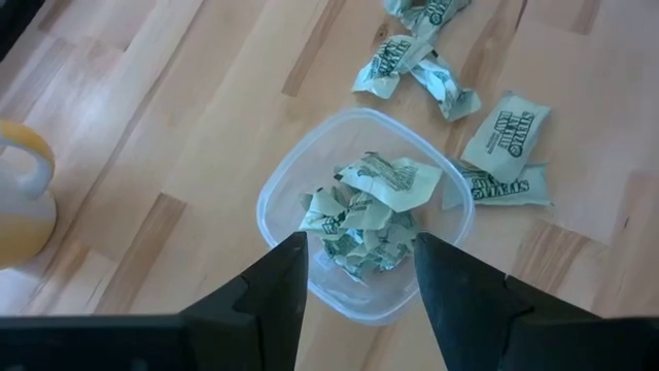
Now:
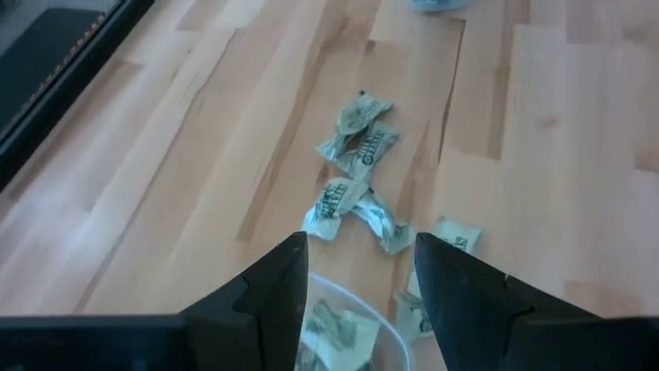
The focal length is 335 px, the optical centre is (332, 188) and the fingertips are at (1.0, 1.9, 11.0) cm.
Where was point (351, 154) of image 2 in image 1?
[418, 10]
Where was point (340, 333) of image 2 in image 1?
[396, 178]
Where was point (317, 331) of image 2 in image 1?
[371, 175]
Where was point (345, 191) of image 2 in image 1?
[407, 49]
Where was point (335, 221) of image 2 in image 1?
[393, 79]
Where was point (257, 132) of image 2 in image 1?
out of view
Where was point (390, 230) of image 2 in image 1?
[454, 92]
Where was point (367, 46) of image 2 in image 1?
out of view
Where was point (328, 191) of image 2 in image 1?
[389, 46]
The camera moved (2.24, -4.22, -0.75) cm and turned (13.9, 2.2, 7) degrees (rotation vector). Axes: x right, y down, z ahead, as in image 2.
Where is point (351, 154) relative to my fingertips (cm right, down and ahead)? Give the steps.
In image 1: (418, 10)
Lens distortion: small
Without the rotation = (418, 10) rotated by (-13.9, -2.2, -7) degrees = (382, 98)
Parallax in y = 98 - 154 = -56 px
Pixels from centre = 98 - 188 = -90 px
Depth = (focal length × move down - pixels from centre × move ahead) / parallax = (335 × (-4.22) - (-90) × (-0.75)) / (-56) = (-1413.7 - 67.5) / (-56) = -1481.2 / (-56) = 26.4 cm
Right of the camera = (x - centre x) × depth / focal length = (351 - 332) × 26.4 / 335 = 1.5 cm
Down from the camera = (y - centre y) × depth / focal length = (154 - 188) × 26.4 / 335 = -2.7 cm
From the fingertips = (right, down, depth) - fingertips = (1.5, -2.7, 26.4) - (1.0, 1.9, 11.0) = (0.5, -4.6, 15.4) cm
If I closed now, would that point be between the fingertips? no
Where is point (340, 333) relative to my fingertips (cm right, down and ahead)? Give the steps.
In image 1: (396, 178)
Lens distortion: small
Without the rotation = (396, 178) rotated by (-13.9, -2.2, -7) degrees = (387, 253)
Parallax in y = 253 - 333 = -80 px
Pixels from centre = 253 - 188 = 65 px
Depth = (focal length × move down - pixels from centre × move ahead) / parallax = (335 × (-4.22) - 65 × (-0.75)) / (-80) = (-1413.7 - (-48.75)) / (-80) = -1364.95 / (-80) = 17.1 cm
Right of the camera = (x - centre x) × depth / focal length = (340 - 332) × 17.1 / 335 = 0.4 cm
Down from the camera = (y - centre y) × depth / focal length = (333 - 188) × 17.1 / 335 = 7.4 cm
From the fingertips = (right, down, depth) - fingertips = (0.4, 7.4, 17.1) - (1.0, 1.9, 11.0) = (-0.6, 5.5, 6.1) cm
If I closed now, would that point be between the fingertips? no
